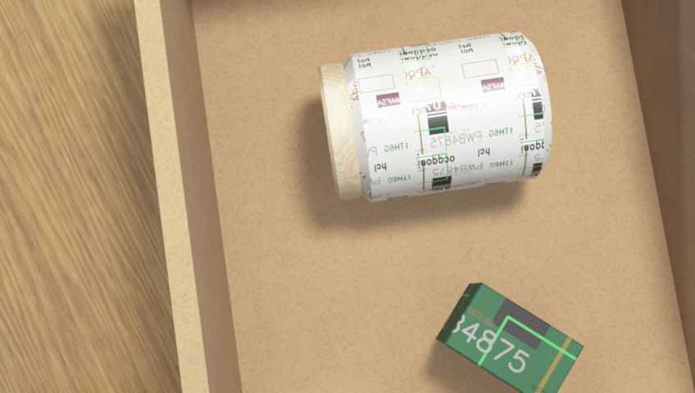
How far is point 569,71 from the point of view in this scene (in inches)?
21.89

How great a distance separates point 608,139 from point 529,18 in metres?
0.093

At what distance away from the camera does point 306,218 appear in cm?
54.6

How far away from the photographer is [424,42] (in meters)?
0.558

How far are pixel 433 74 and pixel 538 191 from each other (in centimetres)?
12.3

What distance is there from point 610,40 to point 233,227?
0.880ft

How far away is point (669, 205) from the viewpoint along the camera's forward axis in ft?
1.740

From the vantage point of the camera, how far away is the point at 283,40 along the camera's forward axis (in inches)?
22.00

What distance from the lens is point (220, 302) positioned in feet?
1.639

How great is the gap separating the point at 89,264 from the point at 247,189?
0.361ft

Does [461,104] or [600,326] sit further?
[600,326]

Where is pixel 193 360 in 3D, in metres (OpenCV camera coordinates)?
(-0.075, 0.080, 0.421)

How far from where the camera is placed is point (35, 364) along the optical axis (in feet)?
1.774

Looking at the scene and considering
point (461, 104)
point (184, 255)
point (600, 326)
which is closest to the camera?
point (184, 255)

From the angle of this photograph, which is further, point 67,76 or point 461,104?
point 67,76

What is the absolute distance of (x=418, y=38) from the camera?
0.559 m

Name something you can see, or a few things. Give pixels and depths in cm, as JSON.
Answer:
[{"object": "box", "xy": [509, 341], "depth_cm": 48.3}]

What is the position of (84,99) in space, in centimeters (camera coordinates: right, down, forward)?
(-16.9, -6.2, 55.9)
